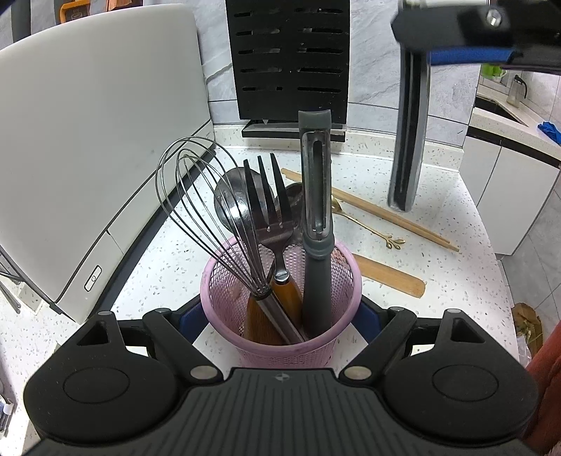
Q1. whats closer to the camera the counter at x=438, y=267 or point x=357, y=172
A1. counter at x=438, y=267

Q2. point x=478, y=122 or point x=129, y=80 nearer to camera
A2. point x=129, y=80

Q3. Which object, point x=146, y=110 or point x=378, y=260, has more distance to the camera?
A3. point x=146, y=110

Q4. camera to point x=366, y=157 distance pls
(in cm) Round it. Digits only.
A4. 31

